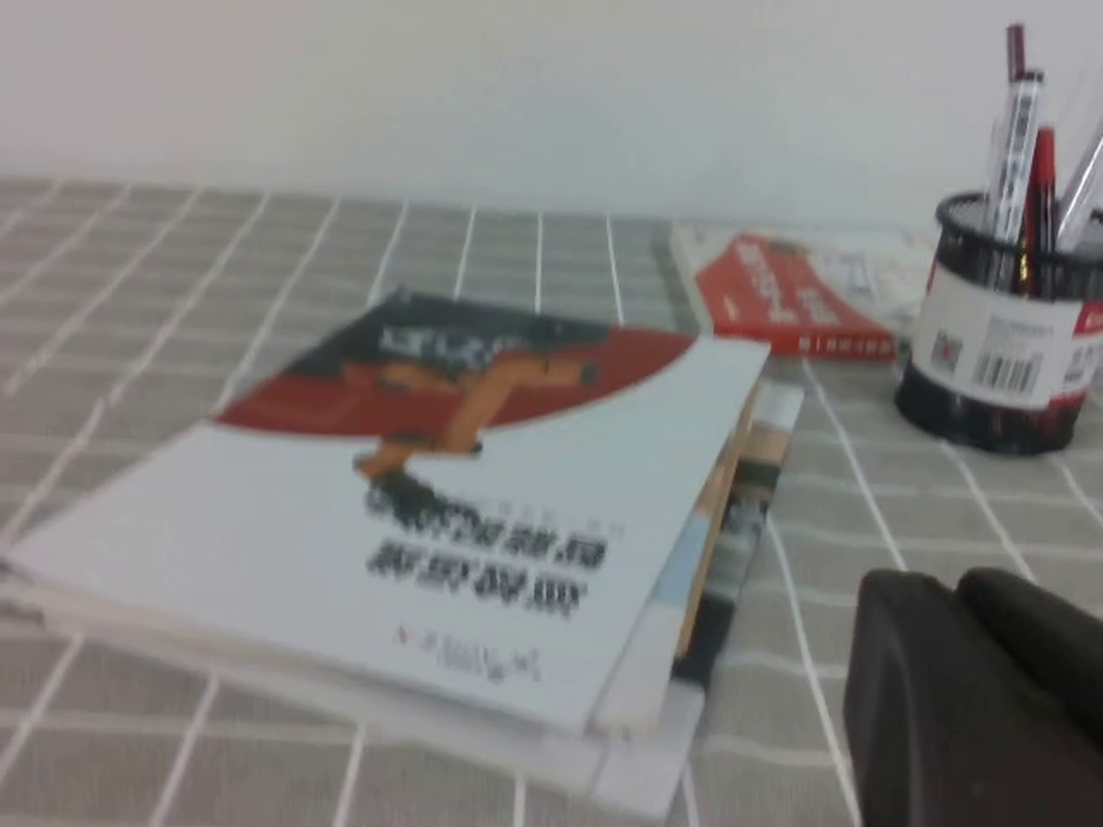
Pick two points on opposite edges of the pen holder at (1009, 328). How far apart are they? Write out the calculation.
True size ≈ 9.3 cm
Opposite edges: (981, 449), (1026, 247)
Size in pixels = √((1026 − 981)² + (449 − 247)²) = 207 px
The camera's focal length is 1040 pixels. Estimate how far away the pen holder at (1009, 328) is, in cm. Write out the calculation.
Depth = focal length × true size / size in pixels = 1040 × 9.3 / 207 = 46.7 cm
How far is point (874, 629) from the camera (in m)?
0.108
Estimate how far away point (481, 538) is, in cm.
37.7
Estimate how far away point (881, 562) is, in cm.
40.3
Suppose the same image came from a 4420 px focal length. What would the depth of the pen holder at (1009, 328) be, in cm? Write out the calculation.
Depth = focal length × true size / size in pixels = 4420 × 9.3 / 207 = 198.6 cm
